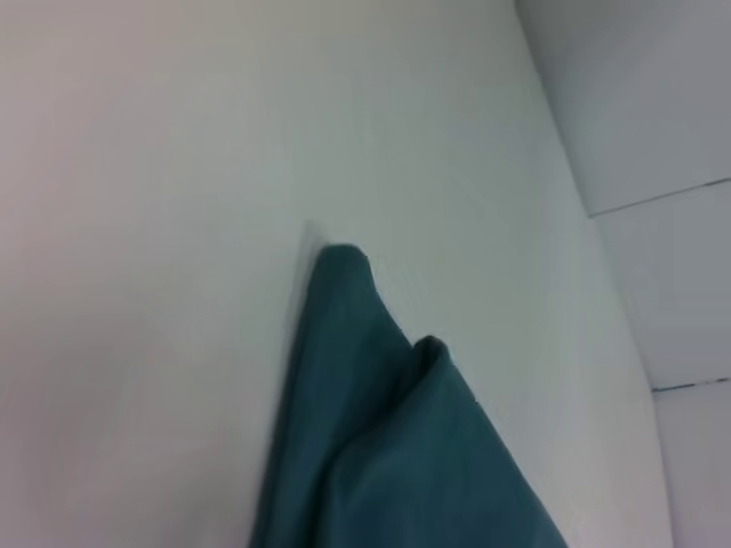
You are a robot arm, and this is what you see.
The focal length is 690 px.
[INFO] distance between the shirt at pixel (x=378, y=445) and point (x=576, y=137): 782mm
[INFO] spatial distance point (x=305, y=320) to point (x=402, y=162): 154mm
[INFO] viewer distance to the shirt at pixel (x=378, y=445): 249mm
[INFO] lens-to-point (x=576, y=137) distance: 934mm
